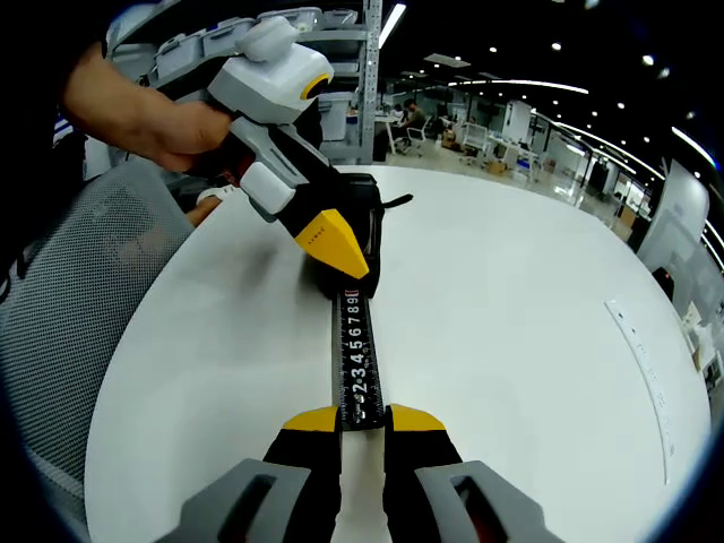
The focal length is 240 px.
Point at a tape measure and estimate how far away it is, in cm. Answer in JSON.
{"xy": [360, 402], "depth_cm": 11.3}
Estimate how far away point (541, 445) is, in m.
0.10
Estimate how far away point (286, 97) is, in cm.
11.4
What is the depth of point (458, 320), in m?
0.18
